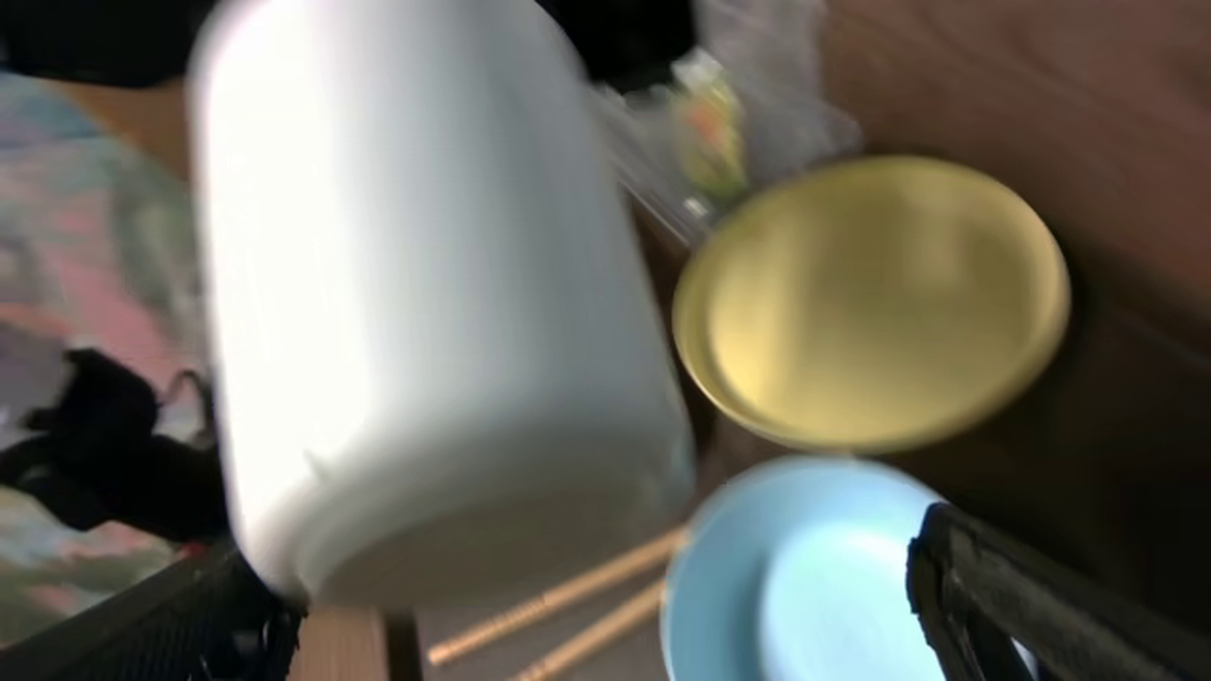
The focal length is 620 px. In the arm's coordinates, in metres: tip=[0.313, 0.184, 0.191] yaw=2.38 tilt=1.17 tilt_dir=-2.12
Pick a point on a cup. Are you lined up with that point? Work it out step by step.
Cup: pixel (419, 284)
Where the gripper would land if it went straight down: (598, 563)
Gap right in the image ≈ -0.001 m
Gap up in the image ≈ 0.018 m
Image right, in the arm's axes = (cos(yaw), sin(yaw)) = (cos(2.38), sin(2.38)) = (-0.724, 0.690)
Image up, in the arm's axes = (-sin(yaw), cos(yaw)) = (-0.690, -0.724)
Move = gap right × image right + gap up × image up = -0.001 × (-0.724, 0.690) + 0.018 × (-0.690, -0.724) = (-0.012, -0.014) m
Goal = tip + move = (0.313, 0.184) + (-0.012, -0.014) = (0.301, 0.170) m
Distance to move = √((-0.012)² + (-0.014)²) = 0.018 m
Lined up (within 0.02 m)? 0.018 < 0.02, so yes
